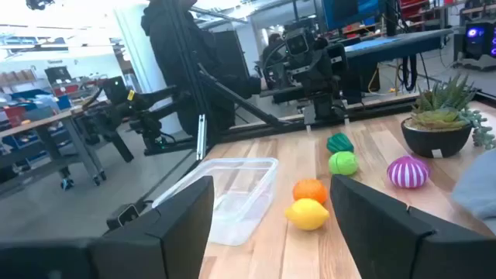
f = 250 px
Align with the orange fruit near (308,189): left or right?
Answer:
right
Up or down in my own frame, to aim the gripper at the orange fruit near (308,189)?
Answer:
down
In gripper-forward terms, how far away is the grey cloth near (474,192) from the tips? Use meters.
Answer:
about 0.163 meters
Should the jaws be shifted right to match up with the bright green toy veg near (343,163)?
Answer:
yes
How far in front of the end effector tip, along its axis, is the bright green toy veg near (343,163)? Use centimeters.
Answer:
about 31.1 centimeters
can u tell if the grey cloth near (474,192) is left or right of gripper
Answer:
right
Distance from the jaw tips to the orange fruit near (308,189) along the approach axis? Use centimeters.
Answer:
about 24.8 centimeters
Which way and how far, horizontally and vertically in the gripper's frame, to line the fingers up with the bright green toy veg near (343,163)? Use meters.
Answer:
right by 0.158 meters, down by 0.140 meters
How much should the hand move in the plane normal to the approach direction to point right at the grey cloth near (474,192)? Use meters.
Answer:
right by 0.259 meters, down by 0.107 meters
